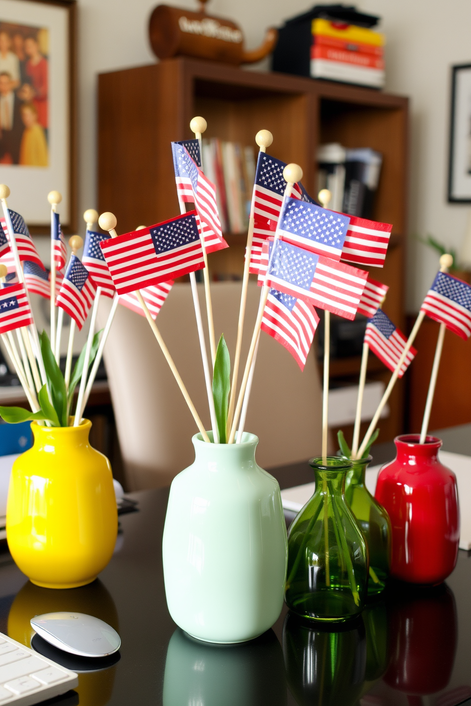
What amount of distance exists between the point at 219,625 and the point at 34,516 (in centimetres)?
22

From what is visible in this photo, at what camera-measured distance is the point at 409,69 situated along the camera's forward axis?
3470 mm

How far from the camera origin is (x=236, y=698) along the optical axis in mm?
584

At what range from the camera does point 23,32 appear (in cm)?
245

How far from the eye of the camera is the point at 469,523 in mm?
978

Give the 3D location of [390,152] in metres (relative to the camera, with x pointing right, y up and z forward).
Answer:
(0.63, 0.82, 3.25)

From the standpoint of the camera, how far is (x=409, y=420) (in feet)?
11.1

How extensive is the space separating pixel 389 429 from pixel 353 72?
4.62 feet

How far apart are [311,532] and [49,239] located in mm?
2135

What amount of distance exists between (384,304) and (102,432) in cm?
145

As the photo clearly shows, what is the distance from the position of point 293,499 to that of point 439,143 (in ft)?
8.94

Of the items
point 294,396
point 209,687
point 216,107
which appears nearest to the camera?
point 209,687

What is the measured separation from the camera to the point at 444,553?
0.77 meters

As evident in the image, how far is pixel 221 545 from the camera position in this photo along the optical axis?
64 centimetres

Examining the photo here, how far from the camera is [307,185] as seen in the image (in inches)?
113

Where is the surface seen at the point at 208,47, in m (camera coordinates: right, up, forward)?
(-0.09, 0.99, 2.58)

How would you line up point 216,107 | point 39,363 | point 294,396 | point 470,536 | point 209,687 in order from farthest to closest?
point 216,107 → point 294,396 → point 470,536 → point 39,363 → point 209,687

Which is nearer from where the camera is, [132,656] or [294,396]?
[132,656]

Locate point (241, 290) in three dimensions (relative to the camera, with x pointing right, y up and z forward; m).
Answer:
(0.01, 0.13, 1.63)

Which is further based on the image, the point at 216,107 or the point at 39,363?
the point at 216,107

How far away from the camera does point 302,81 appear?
280 centimetres

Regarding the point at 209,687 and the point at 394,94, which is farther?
the point at 394,94

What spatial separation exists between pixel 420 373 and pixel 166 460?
2.08m
